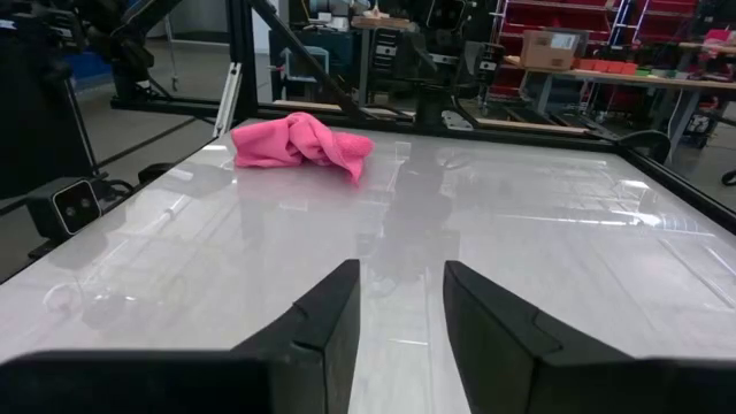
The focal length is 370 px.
Please say if the towel at (301, 145) is on the left or right of the tool.
[A] left
[B] right
A
What is the depth gap between the gripper fingertips and the towel at (301, 145), along the approach direction only?
[A] 40 cm
[B] 74 cm
[C] 136 cm
[D] 251 cm
A
